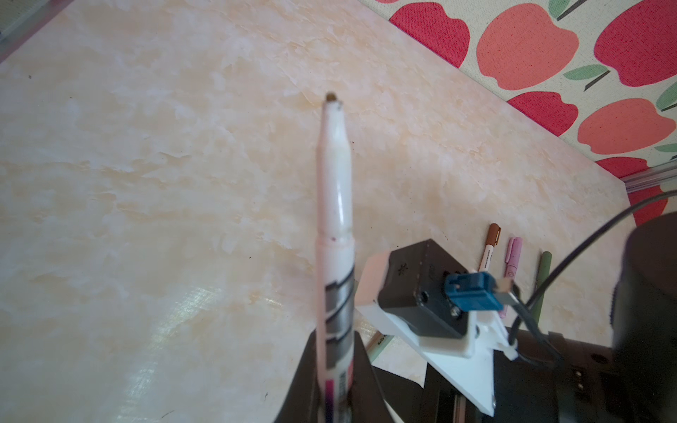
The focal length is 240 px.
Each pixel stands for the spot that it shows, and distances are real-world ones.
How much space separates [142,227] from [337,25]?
398mm

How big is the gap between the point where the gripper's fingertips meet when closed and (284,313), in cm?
16.2

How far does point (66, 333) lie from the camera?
0.591 ft

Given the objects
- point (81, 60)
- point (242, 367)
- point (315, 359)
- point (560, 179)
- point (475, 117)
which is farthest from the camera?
point (560, 179)

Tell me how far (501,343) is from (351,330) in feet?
0.352

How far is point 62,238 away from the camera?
0.639ft

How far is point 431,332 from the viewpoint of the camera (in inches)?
4.17

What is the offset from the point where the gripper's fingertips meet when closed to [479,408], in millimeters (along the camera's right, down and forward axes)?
(78, 49, 31)

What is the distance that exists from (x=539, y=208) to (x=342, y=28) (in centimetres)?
48.2

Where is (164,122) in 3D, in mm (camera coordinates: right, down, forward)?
(-179, -83, 251)

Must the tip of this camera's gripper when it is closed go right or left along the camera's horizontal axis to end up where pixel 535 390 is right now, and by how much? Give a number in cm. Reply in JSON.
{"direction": "right", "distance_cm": 10.5}

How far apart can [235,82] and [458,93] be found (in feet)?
1.371

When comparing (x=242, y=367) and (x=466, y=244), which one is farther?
(x=466, y=244)

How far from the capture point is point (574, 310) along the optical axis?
0.409 metres

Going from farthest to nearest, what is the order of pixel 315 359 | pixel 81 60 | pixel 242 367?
pixel 81 60
pixel 242 367
pixel 315 359

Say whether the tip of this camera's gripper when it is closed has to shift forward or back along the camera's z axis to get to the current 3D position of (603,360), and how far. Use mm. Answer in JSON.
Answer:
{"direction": "forward", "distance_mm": 25}

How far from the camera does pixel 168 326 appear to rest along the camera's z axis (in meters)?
0.204

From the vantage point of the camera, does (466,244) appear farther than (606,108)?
No

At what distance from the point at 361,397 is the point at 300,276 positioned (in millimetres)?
200

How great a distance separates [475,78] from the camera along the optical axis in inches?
21.54

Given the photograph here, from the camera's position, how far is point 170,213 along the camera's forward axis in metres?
0.229

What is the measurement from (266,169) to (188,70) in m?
0.142

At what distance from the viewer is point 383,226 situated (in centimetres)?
31.5

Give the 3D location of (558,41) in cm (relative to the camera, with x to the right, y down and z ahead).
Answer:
(43.6, -29.8, 45.7)

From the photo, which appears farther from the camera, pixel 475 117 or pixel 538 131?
pixel 538 131

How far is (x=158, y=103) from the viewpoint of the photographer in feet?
0.836

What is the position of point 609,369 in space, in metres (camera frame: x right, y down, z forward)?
(0.135, 0.074, 0.116)
